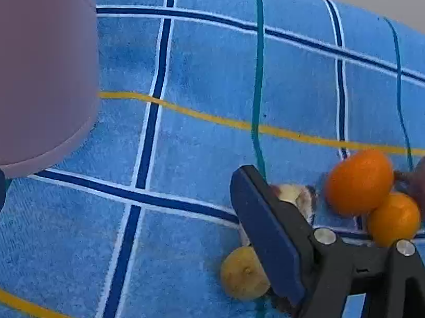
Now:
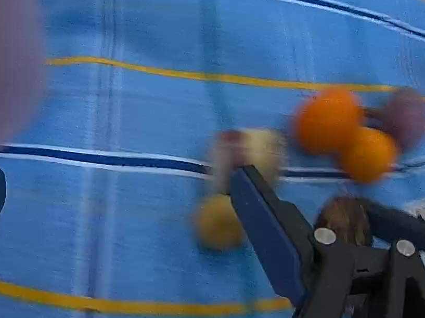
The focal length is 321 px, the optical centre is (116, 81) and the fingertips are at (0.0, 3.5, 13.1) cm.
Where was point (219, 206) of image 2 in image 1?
[243, 257]
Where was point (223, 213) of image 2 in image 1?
[247, 264]
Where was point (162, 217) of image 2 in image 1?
[186, 259]
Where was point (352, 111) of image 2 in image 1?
[383, 173]
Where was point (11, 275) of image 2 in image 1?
[32, 295]
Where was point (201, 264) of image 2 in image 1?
[219, 311]
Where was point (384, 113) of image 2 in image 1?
[414, 178]
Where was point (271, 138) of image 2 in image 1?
[304, 196]
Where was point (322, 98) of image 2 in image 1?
[356, 158]
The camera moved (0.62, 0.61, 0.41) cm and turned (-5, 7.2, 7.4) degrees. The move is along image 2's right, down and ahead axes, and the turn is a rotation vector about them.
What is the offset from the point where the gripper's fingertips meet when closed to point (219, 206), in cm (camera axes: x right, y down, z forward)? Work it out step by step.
Match in image 1: (243, 257)
Lens distortion: too large to triangulate
Depth by eye ≈ 13.5 cm
Right of the camera ≈ 4.8 cm
Down from the camera ≈ 5.8 cm
Offset = (right, down, depth) − fingertips = (4.8, 5.8, 13.5) − (0.0, 3.5, 13.1) = (4.8, 2.3, 0.4) cm
Between the fingers? no
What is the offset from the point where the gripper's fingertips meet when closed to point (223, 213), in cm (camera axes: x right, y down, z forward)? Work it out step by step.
Match in image 1: (247, 264)
Lens distortion: too large to triangulate
Depth by eye ≈ 13.1 cm
Right of the camera ≈ 4.9 cm
Down from the camera ≈ 6.0 cm
Offset = (right, down, depth) − fingertips = (4.9, 6.0, 13.1) − (0.0, 3.5, 13.1) = (4.9, 2.5, 0.0) cm
Between the fingers? no
